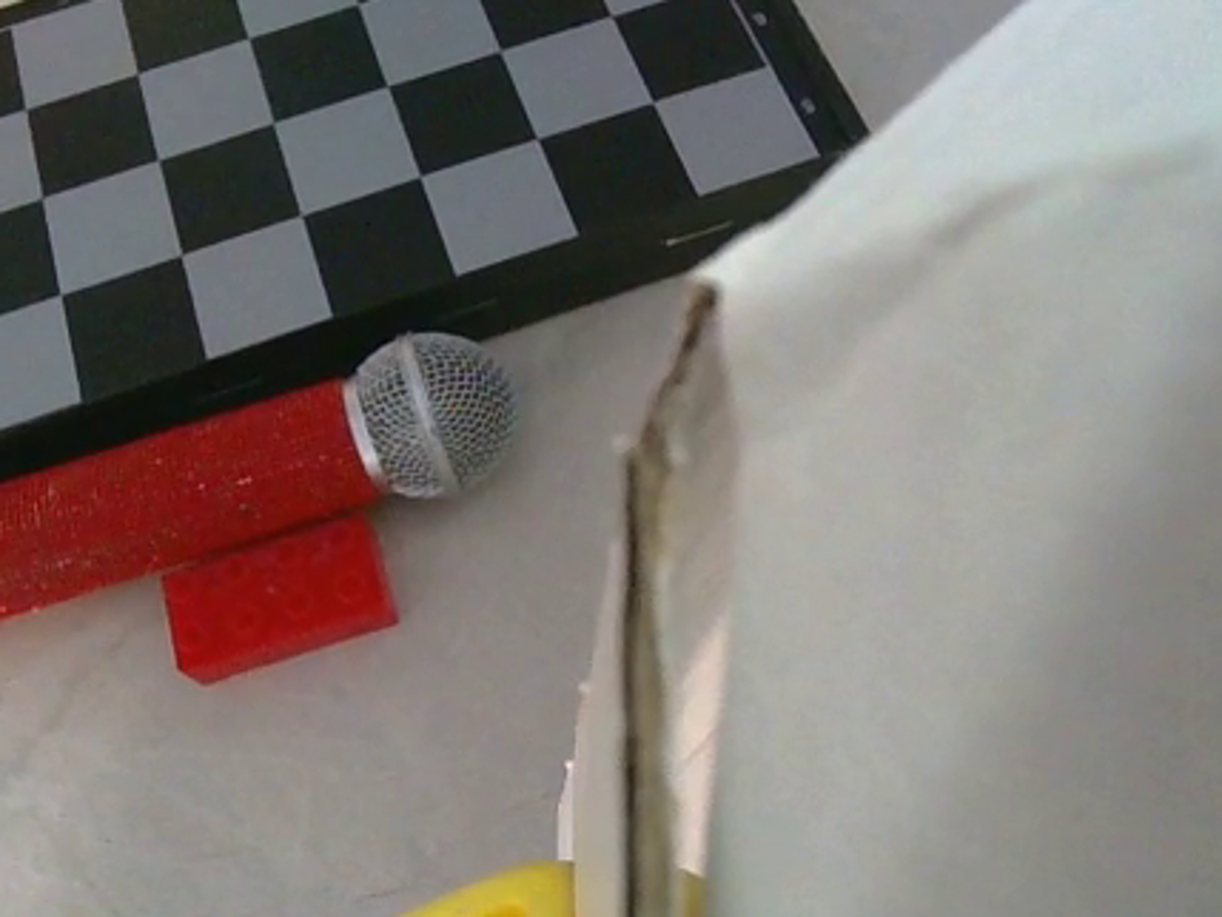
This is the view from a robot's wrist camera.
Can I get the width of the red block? Approximately 0.035 metres.
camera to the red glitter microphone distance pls About 0.324 metres from the camera.
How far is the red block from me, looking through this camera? It's roughly 0.327 metres from the lens.
